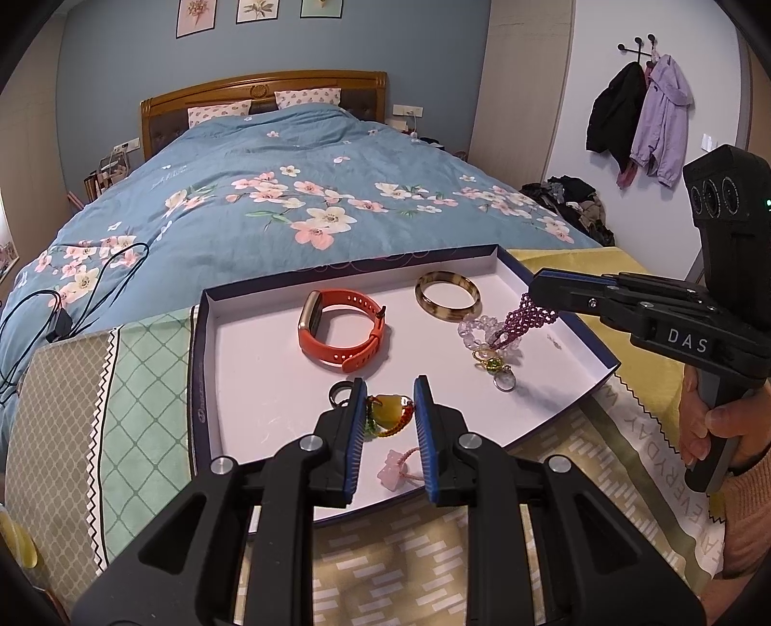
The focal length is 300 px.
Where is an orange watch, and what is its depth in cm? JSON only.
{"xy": [354, 357], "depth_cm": 19.4}
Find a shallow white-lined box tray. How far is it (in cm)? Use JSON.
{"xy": [258, 394], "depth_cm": 18.2}
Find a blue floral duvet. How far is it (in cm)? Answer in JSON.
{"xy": [303, 185], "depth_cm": 68.5}
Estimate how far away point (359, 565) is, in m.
0.110
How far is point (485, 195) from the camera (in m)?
0.836
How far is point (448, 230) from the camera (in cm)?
56.4
